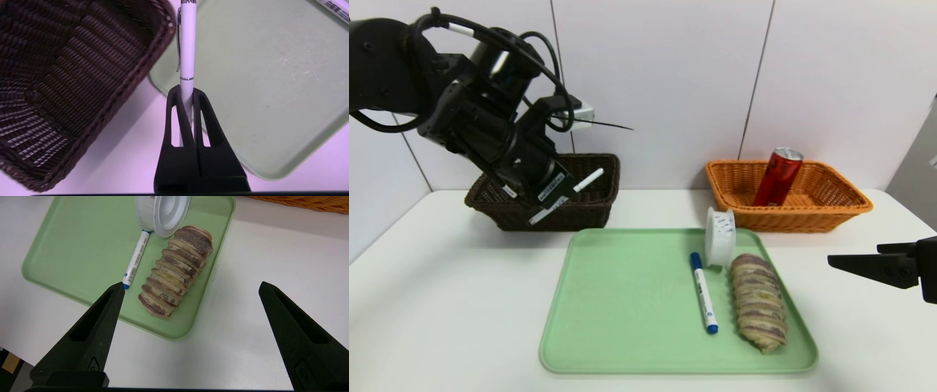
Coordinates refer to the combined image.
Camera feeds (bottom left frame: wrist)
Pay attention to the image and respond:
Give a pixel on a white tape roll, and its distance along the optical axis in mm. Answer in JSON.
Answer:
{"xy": [163, 212], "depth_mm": 278}

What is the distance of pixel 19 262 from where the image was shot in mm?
385

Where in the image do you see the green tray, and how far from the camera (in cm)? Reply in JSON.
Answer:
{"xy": [76, 250], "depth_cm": 35.6}

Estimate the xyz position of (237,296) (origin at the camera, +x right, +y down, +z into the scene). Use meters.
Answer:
(0.095, 0.002, 0.273)

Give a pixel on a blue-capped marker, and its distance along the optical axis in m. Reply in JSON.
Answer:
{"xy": [135, 260], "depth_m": 0.311}

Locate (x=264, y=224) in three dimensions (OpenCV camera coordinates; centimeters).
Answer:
(14.4, -11.6, 28.7)

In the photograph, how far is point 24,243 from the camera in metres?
0.394

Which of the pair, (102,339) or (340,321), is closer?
(102,339)

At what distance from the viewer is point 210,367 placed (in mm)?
261

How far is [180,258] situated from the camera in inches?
10.14

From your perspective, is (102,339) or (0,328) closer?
(102,339)

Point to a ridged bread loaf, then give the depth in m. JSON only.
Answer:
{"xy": [175, 269], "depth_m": 0.256}

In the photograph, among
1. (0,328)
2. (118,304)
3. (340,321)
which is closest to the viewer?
(118,304)

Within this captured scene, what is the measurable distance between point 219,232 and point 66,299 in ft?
1.015

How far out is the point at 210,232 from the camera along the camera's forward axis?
0.302m

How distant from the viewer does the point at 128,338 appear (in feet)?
0.974

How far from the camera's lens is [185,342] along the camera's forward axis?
0.906 feet

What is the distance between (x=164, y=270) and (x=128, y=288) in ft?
0.296

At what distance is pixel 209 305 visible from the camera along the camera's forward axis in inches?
11.00

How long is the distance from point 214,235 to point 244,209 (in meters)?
0.068

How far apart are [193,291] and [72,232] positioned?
0.288m
